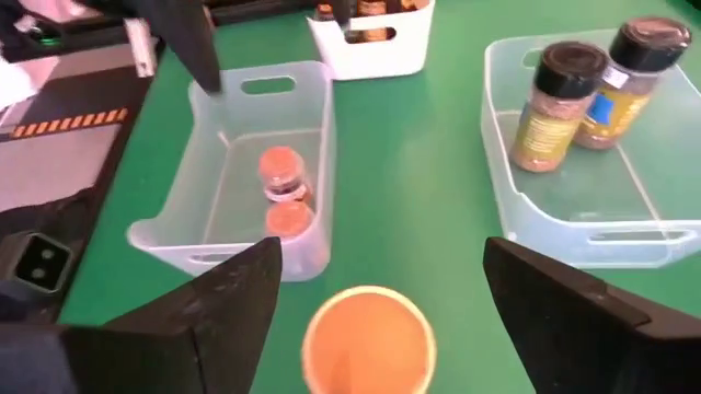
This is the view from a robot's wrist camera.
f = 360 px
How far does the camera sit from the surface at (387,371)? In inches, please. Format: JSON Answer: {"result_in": 6.4}
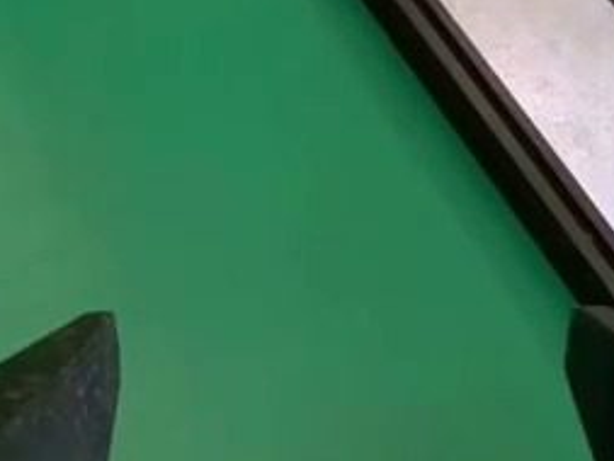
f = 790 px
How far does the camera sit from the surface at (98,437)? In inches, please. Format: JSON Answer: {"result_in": 3.7}
